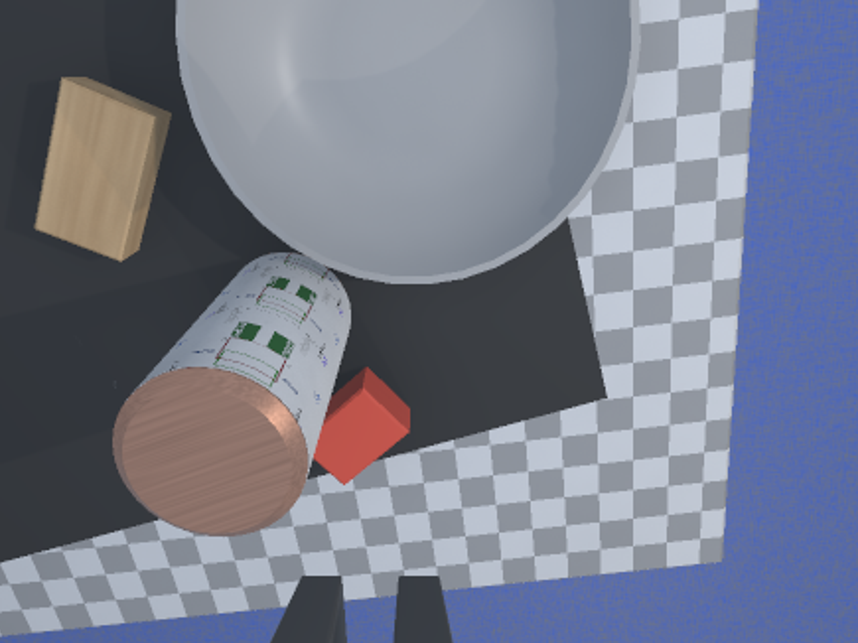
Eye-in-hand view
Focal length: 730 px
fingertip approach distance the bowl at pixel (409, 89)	8.6 inches
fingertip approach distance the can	3.5 inches
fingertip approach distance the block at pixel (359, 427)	7.8 inches
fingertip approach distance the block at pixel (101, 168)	7.9 inches
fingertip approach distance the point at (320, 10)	8.6 inches
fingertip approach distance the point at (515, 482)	8.9 inches
